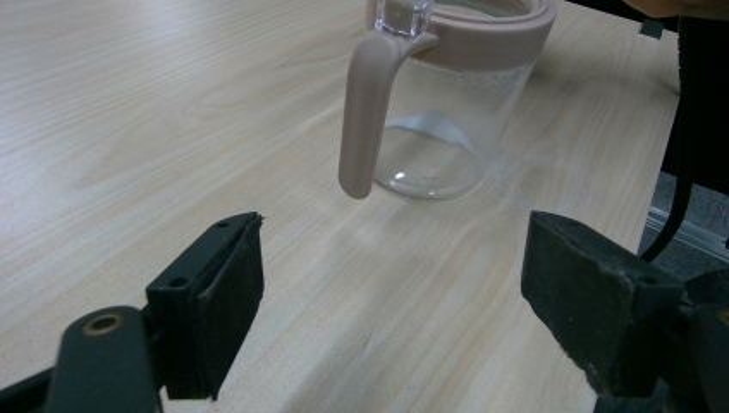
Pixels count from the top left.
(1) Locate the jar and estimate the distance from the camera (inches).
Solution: (446,110), 6 inches
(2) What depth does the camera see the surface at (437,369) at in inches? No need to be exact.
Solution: 6 inches
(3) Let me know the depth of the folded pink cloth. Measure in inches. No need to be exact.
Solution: no folded pink cloth visible
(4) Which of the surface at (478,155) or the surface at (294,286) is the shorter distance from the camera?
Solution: the surface at (294,286)
